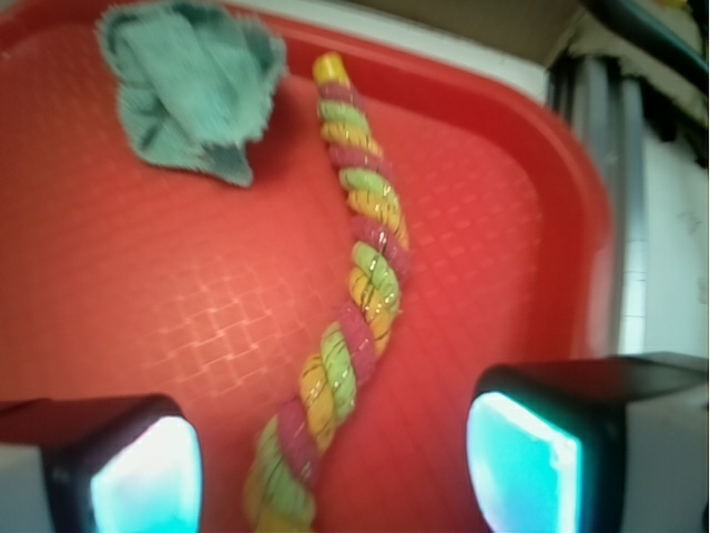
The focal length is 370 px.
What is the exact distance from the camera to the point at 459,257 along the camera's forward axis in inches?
5.20

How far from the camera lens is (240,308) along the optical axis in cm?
12.0

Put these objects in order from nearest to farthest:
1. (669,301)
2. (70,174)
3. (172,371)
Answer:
(172,371), (70,174), (669,301)

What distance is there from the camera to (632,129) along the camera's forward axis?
0.149 metres

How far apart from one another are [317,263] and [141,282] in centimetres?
5.9

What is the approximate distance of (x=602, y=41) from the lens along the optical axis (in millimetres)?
158

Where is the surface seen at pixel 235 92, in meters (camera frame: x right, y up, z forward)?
(-0.037, 0.065, 0.129)

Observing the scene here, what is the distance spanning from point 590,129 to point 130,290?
190mm

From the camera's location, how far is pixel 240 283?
12.2cm

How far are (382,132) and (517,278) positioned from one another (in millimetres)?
77

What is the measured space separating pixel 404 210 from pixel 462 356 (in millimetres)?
56

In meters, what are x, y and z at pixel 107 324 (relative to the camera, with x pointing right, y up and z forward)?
(-0.074, -0.017, 0.115)

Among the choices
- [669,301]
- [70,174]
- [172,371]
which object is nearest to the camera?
[172,371]

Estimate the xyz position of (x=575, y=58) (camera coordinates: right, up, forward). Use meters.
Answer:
(0.118, 0.106, 0.169)

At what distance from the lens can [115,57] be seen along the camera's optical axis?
0.134 meters

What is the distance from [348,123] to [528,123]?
2.83 inches

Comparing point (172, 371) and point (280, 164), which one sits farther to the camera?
point (280, 164)

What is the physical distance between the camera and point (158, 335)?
11.5 centimetres

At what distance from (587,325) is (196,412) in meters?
0.122

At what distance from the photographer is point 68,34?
15.9 centimetres

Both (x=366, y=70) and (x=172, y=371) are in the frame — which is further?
(x=366, y=70)

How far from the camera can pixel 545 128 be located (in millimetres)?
137

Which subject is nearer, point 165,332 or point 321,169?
point 165,332
